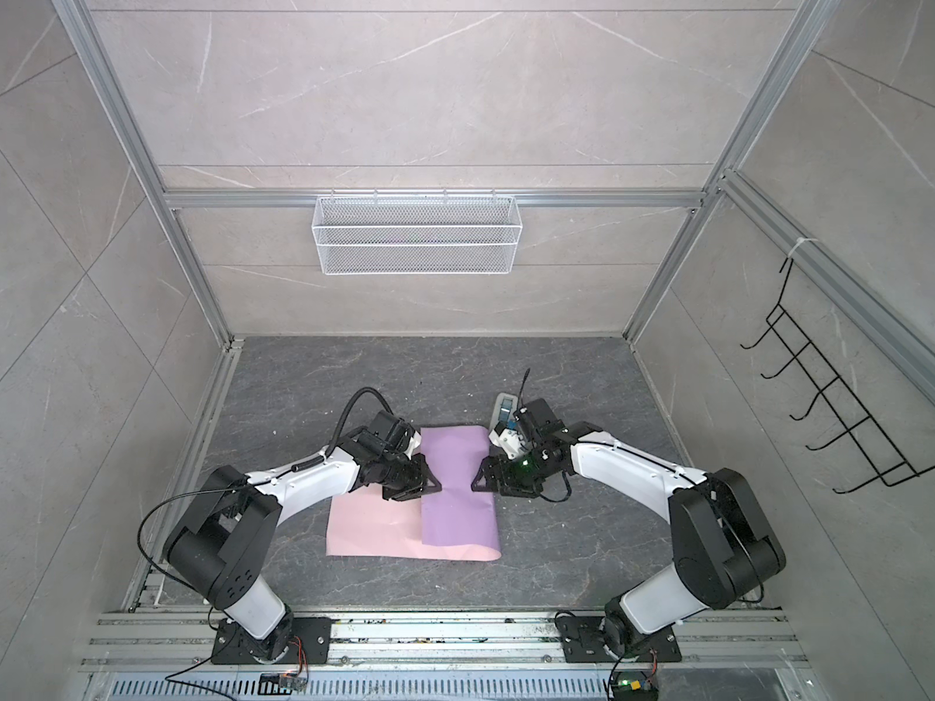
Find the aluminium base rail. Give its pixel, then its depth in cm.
(375, 655), 74.3 cm
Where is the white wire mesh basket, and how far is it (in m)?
(349, 242), 0.952 m
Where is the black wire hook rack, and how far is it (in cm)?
(858, 442), 64.1 cm
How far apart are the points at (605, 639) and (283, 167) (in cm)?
108.4
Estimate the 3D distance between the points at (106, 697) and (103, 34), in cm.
111.1
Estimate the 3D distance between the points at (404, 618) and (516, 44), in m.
1.035
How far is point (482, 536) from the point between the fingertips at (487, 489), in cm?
10.4
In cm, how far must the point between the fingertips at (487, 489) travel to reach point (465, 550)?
12.6
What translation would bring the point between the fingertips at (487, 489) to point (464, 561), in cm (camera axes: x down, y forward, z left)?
13.1, -3.9, 5.1
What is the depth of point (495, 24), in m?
0.708
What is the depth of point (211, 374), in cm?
121.3
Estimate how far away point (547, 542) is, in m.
0.863
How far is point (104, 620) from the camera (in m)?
0.784
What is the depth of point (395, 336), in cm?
123.5
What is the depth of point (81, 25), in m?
0.692
